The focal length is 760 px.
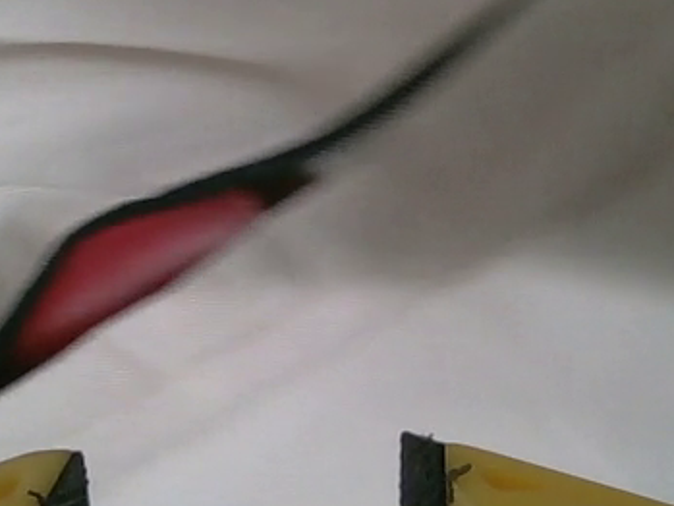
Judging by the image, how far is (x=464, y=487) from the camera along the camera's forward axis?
0.266 ft

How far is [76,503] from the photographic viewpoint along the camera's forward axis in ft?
0.285

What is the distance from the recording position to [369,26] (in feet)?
0.555

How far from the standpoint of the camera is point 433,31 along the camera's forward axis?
0.169 meters
